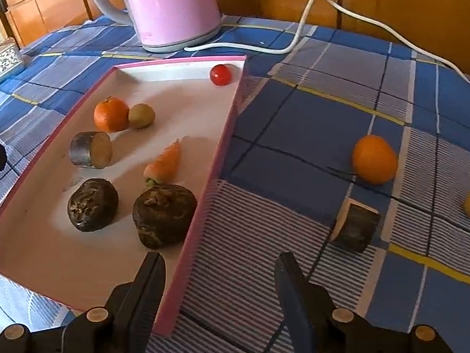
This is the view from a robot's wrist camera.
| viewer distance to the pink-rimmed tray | 21.7 cm |
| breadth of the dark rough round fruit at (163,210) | 4.4 cm |
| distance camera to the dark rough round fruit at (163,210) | 18.8 cm |
